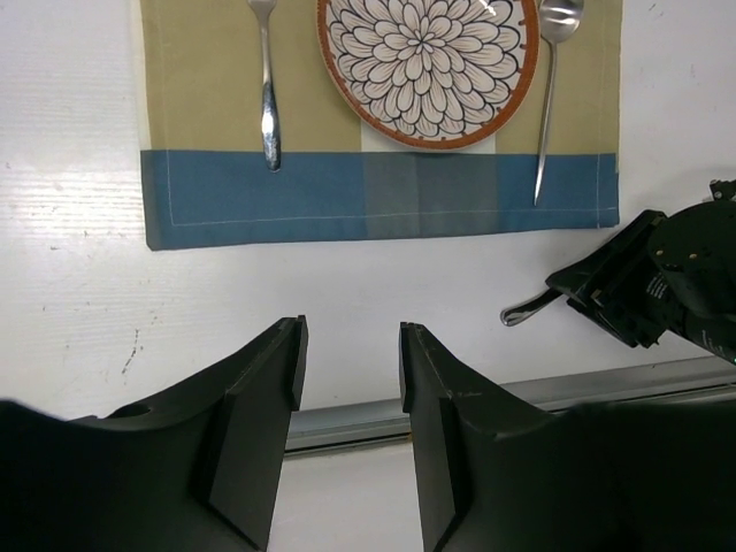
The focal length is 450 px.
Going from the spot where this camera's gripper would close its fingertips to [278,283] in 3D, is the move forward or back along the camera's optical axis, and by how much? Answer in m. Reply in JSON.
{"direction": "forward", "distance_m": 0.257}

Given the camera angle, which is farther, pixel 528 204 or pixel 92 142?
pixel 528 204

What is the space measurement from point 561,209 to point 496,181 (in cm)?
8.3

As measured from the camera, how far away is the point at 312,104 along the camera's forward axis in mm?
395

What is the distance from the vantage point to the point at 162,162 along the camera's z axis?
0.369m

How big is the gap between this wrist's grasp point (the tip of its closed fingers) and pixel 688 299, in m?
0.261

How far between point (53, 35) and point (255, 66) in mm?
150

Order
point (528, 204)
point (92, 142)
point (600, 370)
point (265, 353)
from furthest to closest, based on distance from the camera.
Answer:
point (600, 370)
point (528, 204)
point (92, 142)
point (265, 353)

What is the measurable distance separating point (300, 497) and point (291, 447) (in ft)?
0.160

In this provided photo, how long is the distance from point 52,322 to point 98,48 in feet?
0.723

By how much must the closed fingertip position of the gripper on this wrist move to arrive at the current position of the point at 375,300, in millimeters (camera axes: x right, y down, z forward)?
(13, 3, 282)

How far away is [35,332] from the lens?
1.181 ft

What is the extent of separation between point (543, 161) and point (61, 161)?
1.426 ft

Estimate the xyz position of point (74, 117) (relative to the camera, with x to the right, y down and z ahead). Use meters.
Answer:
(-0.231, -0.127, 0.350)

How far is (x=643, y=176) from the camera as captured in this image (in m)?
0.499

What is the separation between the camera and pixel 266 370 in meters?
0.107

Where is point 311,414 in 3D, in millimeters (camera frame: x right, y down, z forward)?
(-54, 127, 428)

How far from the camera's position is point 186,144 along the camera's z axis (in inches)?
14.66

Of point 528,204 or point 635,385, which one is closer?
point 528,204

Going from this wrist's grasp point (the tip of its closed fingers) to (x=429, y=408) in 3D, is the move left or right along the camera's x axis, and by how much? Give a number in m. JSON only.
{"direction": "right", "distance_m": 0.018}

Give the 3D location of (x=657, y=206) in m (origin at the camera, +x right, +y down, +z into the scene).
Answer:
(0.328, -0.084, 0.508)

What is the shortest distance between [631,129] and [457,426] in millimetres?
536

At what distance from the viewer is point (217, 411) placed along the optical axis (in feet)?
0.253

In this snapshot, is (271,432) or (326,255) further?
(326,255)

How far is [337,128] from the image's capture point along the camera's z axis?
1.324 feet

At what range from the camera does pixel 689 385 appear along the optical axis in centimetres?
54.1

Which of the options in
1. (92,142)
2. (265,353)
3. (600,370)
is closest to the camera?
(265,353)
